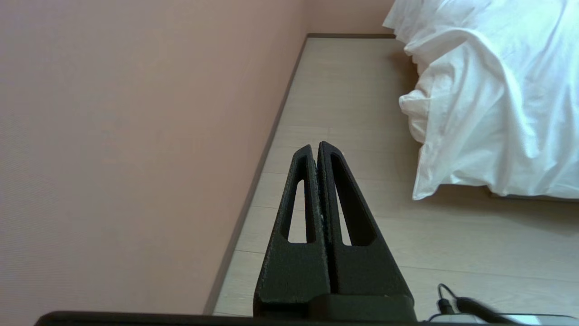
What's the camera depth reading for the surface at column 250, row 69? Answer in centimetres. -> 100.3
Give me the range from the camera to the surface at column 171, row 229. Answer in centimetres. -> 53.1
Depth of the surface at column 210, row 233 from the viewer? Answer in centimetres. -> 72.6
camera to the surface at column 122, row 212 distance pls
Answer in centimetres. -> 39.6
i need the depth for the surface at column 371, row 41
Answer in centimetres. -> 276.9
Measure how far the surface at column 242, row 294 and the surface at column 250, row 69 are from each other. Answer in centimetres. -> 70.8
